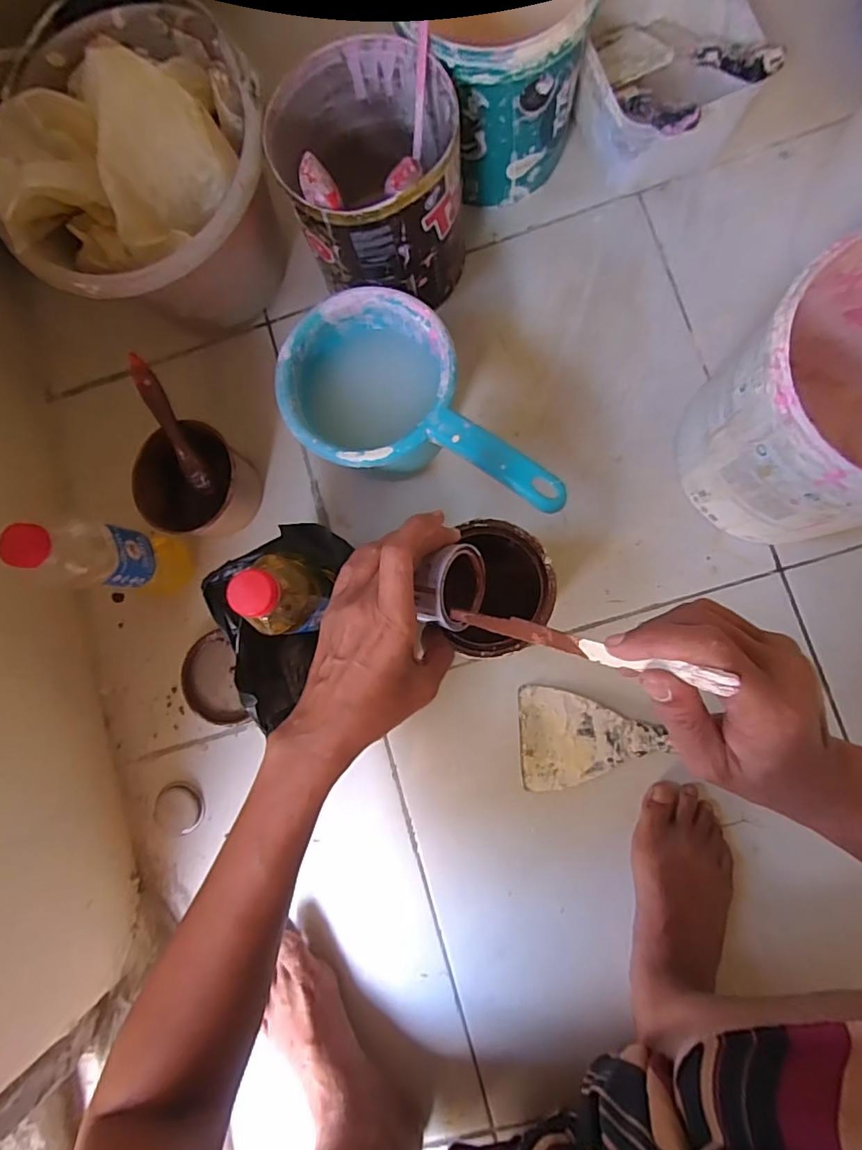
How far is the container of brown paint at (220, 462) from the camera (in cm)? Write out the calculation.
Edge pixels: (130, 482), (262, 482)
True size ≈ 12.7 cm
Size in the image = 262 − 130 = 132 px
Focal length ≈ 540 px
Depth = focal length × true size ÷ size in the image = 540 × 12.7 ÷ 132 = 52.0 cm
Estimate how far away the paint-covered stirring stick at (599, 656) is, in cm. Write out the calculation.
Edge pixels: (451, 612), (739, 689)
True size ≈ 15.2 cm
Size in the image = √((739 − 451)² + (689 − 612)²) = 298 px
Depth = focal length × true size ÷ size in the image = 540 × 15.2 ÷ 298 = 27.5 cm
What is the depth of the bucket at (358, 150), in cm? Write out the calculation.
Edge pixels: (362, 34), (362, 287)
True size ≈ 22.3 cm
Size in the image = 287 − 34 = 253 px
Depth = focal length × true size ÷ size in the image = 540 × 22.3 ÷ 253 = 47.6 cm
